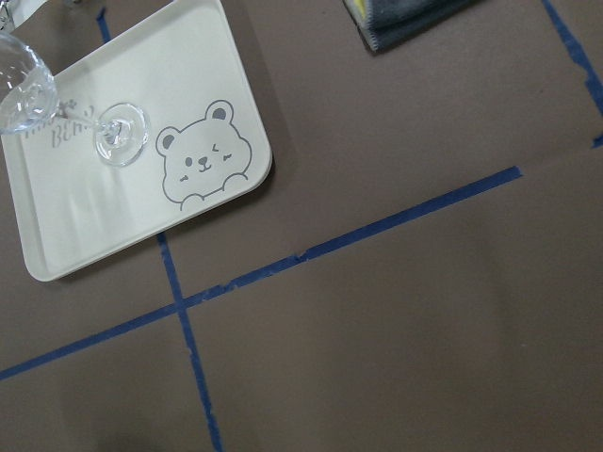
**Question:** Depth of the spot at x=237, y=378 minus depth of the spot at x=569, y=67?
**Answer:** 6.3 cm.

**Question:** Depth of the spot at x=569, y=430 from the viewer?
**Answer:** 31.2 cm.

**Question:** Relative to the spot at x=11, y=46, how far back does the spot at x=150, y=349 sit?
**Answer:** 9.3 cm.

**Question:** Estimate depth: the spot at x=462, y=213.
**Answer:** 35.1 cm.

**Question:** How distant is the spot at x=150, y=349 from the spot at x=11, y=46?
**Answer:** 29.0 cm.

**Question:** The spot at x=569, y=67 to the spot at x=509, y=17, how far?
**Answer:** 6.4 cm.

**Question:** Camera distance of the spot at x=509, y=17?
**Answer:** 35.4 cm.

